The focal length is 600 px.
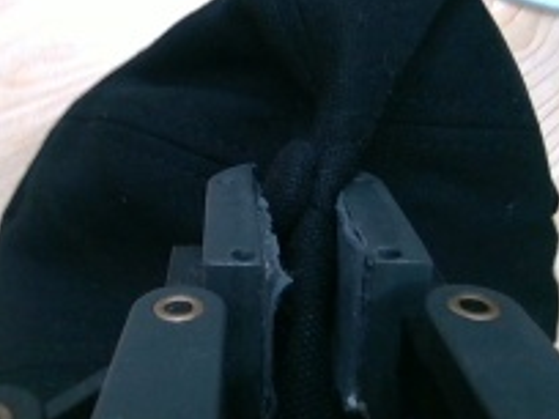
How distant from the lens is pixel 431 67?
14.1 centimetres

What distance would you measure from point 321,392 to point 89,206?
0.082 meters

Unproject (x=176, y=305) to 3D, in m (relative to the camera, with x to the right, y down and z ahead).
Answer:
(-0.013, 0.012, 0.075)

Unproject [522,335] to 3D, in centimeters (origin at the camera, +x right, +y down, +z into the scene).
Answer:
(2.7, 1.4, 7.0)

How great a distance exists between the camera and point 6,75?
0.773 ft

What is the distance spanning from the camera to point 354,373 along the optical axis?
0.086m

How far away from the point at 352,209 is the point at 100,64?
183 millimetres

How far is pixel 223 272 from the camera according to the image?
8.1 centimetres

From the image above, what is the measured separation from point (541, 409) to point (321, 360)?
3.8 centimetres

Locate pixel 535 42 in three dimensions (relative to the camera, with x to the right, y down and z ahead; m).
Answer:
(0.114, -0.075, 0.273)

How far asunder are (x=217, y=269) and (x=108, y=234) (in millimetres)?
71

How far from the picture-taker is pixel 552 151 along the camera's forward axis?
243 mm

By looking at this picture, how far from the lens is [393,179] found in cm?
13.8

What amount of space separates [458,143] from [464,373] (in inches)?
3.44

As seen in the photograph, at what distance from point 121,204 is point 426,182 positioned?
0.072 metres

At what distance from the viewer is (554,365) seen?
0.212 feet

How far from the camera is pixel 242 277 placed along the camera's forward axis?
0.081 m

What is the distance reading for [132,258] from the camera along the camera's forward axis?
141 mm
